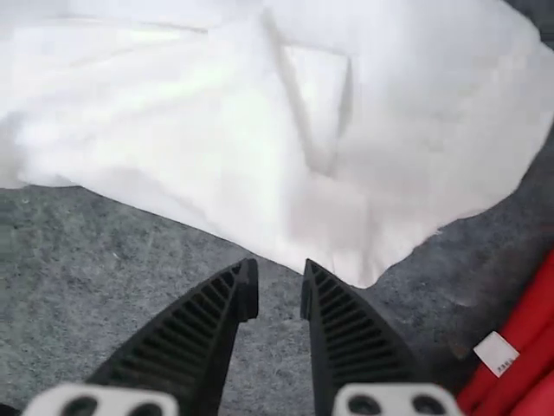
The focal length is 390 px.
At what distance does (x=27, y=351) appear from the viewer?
0.726ft

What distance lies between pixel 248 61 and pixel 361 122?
1.80 inches

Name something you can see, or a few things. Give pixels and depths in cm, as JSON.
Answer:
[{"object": "white shirt", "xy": [217, 121], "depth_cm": 14.6}]

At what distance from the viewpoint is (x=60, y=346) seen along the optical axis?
0.22m

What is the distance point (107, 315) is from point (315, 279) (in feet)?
0.45

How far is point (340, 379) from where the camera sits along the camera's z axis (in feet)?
0.27

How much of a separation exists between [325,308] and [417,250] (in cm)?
8.7

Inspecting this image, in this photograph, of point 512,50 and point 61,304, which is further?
point 61,304

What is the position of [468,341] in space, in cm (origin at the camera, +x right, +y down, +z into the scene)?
(9.5, 6.9, 20.4)

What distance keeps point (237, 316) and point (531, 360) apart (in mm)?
127

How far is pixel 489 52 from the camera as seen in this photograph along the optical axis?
0.13 metres

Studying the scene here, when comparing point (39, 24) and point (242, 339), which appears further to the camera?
point (242, 339)

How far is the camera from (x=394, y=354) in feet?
0.29

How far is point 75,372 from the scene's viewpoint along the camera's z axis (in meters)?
0.23

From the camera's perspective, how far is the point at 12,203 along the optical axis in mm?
172

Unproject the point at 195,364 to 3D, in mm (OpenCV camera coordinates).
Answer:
(-20, 34, 85)

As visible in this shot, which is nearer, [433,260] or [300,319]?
[433,260]

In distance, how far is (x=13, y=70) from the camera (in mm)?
140
